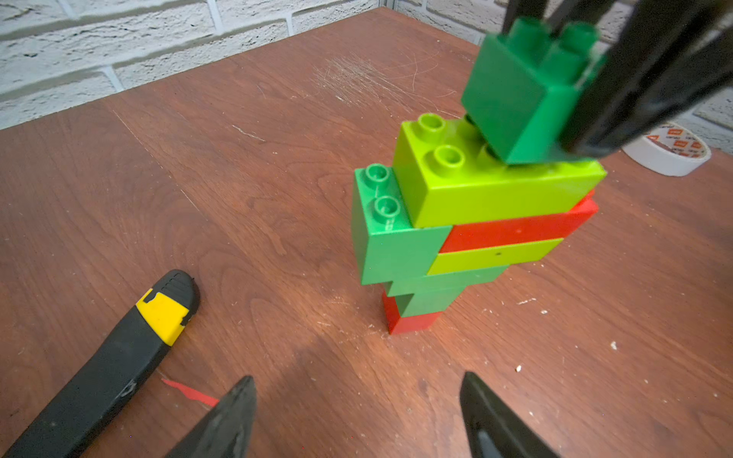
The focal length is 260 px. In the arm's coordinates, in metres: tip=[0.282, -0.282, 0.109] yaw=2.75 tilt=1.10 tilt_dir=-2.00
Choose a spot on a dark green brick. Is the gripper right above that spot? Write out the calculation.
Dark green brick: pixel (516, 92)
Spot straight below the gripper: (353, 406)
Error right in the image ≈ 0.036 m
Error up in the image ≈ 0.052 m
Image right, in the arm's axes = (cos(yaw), sin(yaw)) = (cos(2.75), sin(2.75)) = (-0.924, 0.382)
Image up, in the arm's axes = (-sin(yaw), cos(yaw)) = (-0.382, -0.924)
Move = error right × image right + error up × image up = 0.036 × (-0.924, 0.382) + 0.052 × (-0.382, -0.924) = (-0.053, -0.034) m
Target = tip + move = (0.282, -0.282) + (-0.053, -0.034) = (0.229, -0.316) m
Length of the move = √((-0.053)² + (-0.034)²) = 0.063 m
Lined up (within 0.02 m)? 0.063 ≥ 0.02, so no
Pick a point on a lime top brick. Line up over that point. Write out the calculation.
Lime top brick: pixel (495, 191)
Spot straight below the gripper: (353, 406)
Error right in the image ≈ 0.037 m
Error up in the image ≈ 0.040 m
Image right, in the arm's axes = (cos(yaw), sin(yaw)) = (cos(2.75), sin(2.75)) = (-0.924, 0.382)
Image up, in the arm's axes = (-sin(yaw), cos(yaw)) = (-0.382, -0.924)
Move = error right × image right + error up × image up = 0.037 × (-0.924, 0.382) + 0.040 × (-0.382, -0.924) = (-0.049, -0.023) m
Target = tip + move = (0.282, -0.282) + (-0.049, -0.023) = (0.233, -0.305) m
Length of the move = √((-0.049)² + (-0.023)²) = 0.054 m
Lined up already (within 0.02 m)? 0.054 ≥ 0.02, so no
